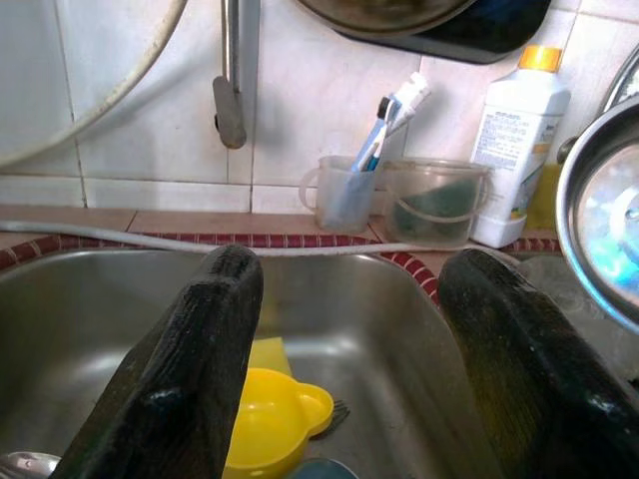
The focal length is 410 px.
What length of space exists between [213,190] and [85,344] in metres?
0.213

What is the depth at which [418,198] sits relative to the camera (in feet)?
1.394

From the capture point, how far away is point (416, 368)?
398 mm

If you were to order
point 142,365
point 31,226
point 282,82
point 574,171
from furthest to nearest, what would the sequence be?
point 282,82
point 31,226
point 574,171
point 142,365

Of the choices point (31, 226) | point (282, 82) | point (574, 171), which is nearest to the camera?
point (574, 171)

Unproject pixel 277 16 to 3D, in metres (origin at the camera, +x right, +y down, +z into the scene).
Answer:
(-0.049, -0.231, 0.418)

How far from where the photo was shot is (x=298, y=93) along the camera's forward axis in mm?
456

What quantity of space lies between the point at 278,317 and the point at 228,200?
154 mm

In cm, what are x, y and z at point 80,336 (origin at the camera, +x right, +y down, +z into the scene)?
(-24.6, 10.0, 40.4)

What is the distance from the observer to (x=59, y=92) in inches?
15.88

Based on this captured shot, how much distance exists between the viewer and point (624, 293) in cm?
22.9

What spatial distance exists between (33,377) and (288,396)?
9.32 inches

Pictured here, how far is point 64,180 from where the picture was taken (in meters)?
0.438

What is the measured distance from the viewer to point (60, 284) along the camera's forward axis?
37.9cm

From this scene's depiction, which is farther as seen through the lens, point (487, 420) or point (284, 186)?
point (284, 186)

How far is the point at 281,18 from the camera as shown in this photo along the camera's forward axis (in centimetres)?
42.0

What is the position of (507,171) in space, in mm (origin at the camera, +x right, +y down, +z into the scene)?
(208, -76, 457)

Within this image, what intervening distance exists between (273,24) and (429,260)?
0.989 ft

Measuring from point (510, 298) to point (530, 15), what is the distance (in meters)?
0.475

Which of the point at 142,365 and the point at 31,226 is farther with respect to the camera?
the point at 31,226

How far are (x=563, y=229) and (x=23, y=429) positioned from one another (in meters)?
0.454

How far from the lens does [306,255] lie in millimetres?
439

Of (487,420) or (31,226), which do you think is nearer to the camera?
(487,420)
